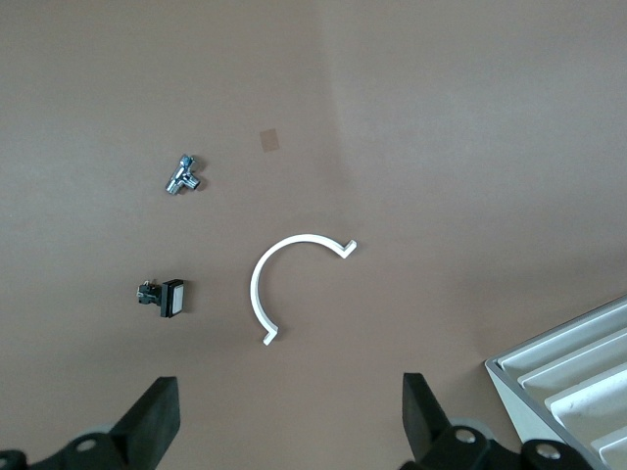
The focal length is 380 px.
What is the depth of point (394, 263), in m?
0.56
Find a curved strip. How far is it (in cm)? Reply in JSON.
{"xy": [299, 239], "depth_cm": 54.9}
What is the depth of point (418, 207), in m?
0.56
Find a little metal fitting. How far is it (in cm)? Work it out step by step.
Pixel: (183, 173)
Edges: (174, 172), (198, 183)
Span in the image = sqrt((198 - 174)^2 + (183 - 172)^2) = 26 px
True span: about 3.6 cm
Distance = focal length * true span / span in the image = 380 * 3.6 / 26 = 52.6 cm
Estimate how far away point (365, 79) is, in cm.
53.5
